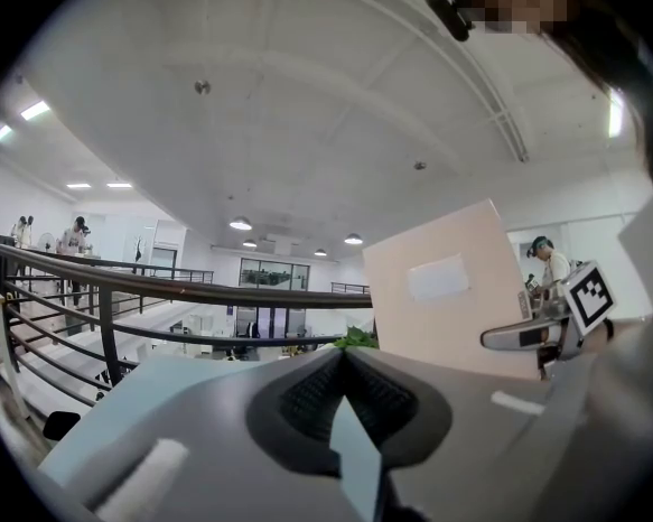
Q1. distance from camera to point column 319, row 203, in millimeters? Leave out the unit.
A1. 4503

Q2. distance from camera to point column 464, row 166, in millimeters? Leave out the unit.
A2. 2570

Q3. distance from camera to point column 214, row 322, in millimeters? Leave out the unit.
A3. 5216

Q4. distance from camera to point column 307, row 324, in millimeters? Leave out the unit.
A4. 6849

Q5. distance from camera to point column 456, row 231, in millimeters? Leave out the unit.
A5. 215

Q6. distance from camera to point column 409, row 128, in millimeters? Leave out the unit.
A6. 2161

